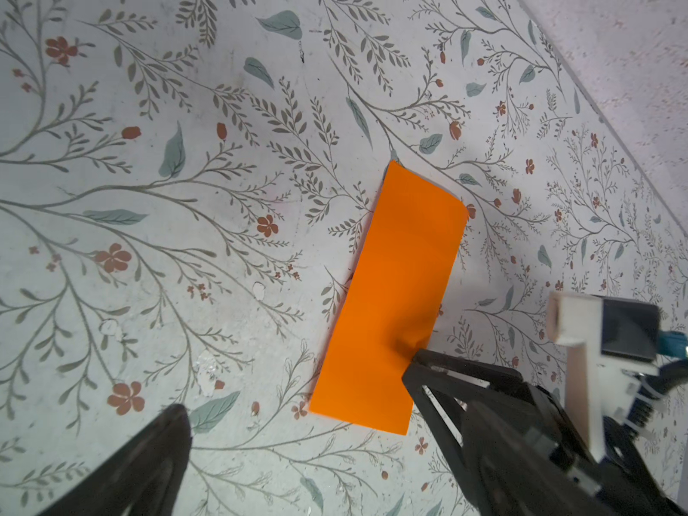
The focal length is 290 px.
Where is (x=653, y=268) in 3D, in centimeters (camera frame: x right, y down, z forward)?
(49.0, 1.6, 48.6)

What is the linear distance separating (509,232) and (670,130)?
14.03 inches

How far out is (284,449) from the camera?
205mm

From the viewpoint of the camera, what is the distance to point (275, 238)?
0.200m

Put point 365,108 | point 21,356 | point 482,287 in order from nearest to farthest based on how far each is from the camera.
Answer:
point 21,356, point 365,108, point 482,287

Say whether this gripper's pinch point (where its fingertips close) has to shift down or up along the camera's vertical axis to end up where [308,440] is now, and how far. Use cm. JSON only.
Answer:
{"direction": "down", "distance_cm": 7.7}

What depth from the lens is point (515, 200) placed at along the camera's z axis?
32.3 cm

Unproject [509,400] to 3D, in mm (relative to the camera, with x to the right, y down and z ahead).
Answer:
(100, 81, 182)

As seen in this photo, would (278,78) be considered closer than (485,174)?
Yes

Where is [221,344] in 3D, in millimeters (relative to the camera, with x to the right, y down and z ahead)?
(-80, 53, 184)

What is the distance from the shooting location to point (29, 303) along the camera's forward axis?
0.458ft

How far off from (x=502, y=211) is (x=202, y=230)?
0.292 meters

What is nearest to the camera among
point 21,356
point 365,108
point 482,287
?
point 21,356

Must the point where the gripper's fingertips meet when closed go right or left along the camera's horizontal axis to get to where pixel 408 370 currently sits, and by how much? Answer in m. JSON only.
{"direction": "right", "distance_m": 0.052}

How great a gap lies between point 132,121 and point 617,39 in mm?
531

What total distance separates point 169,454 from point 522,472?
0.092 m

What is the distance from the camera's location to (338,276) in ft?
0.733

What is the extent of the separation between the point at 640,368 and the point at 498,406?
7.7 centimetres

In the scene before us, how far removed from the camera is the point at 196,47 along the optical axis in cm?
17.4

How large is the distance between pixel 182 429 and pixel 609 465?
22.3 cm

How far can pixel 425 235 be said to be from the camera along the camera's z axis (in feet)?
0.853

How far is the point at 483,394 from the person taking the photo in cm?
18.5

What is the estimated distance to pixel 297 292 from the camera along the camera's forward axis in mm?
208

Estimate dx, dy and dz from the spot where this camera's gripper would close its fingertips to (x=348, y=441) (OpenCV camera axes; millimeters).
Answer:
(8, 86, 135)

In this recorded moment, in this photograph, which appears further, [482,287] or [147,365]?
[482,287]

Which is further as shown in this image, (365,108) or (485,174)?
(485,174)

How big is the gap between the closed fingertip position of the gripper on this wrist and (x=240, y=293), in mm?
118
